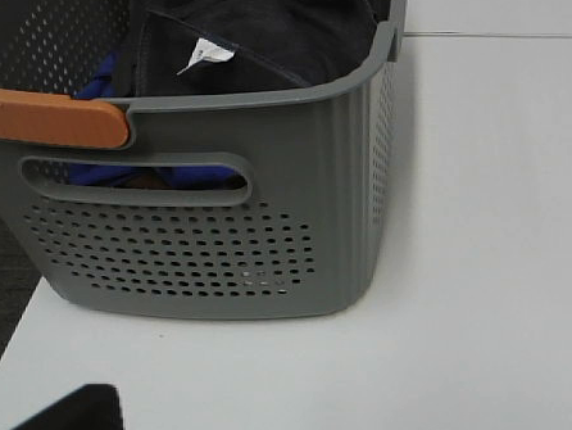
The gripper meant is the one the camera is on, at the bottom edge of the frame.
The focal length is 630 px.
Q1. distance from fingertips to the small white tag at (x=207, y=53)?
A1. 38.2 centimeters

